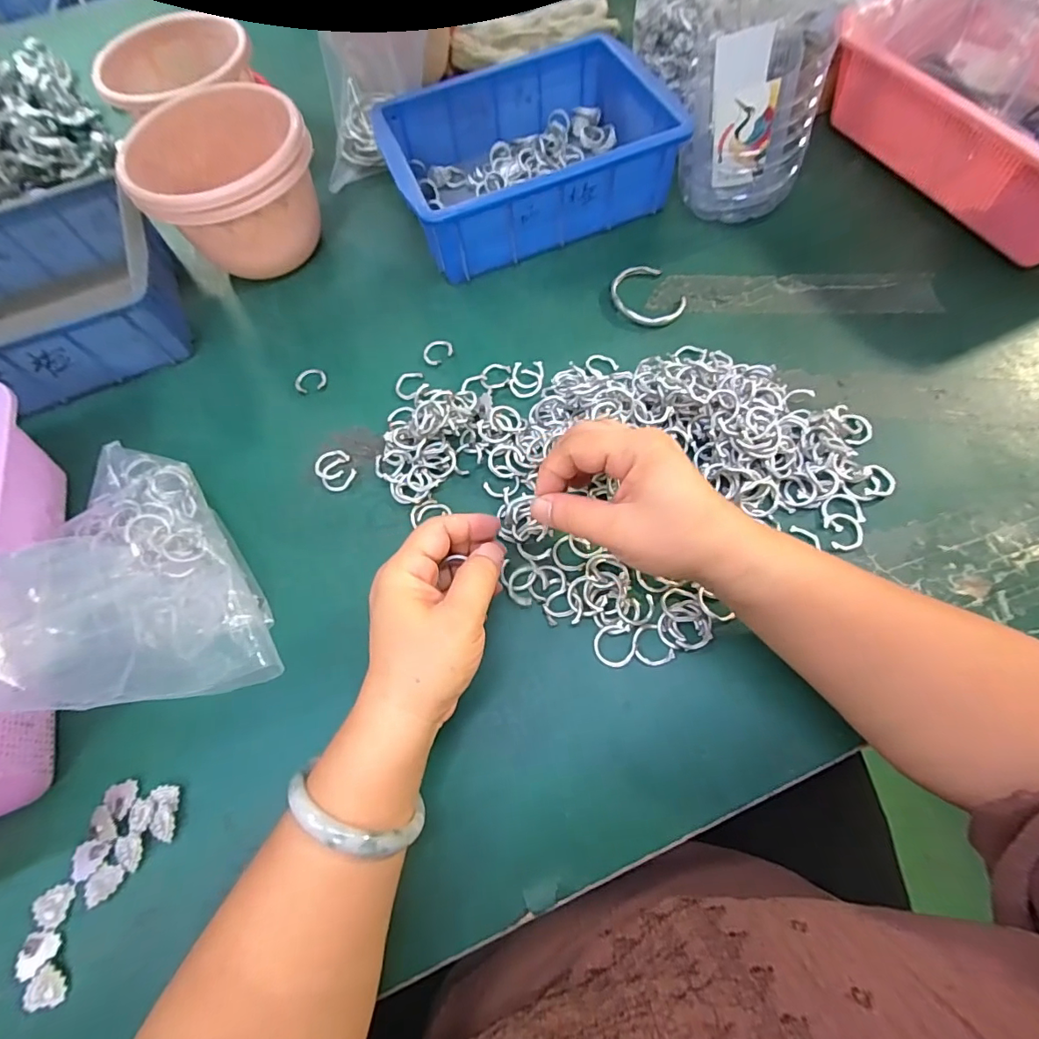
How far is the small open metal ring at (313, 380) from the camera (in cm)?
41.6
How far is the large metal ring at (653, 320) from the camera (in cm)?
41.8
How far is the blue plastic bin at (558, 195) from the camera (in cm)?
45.5
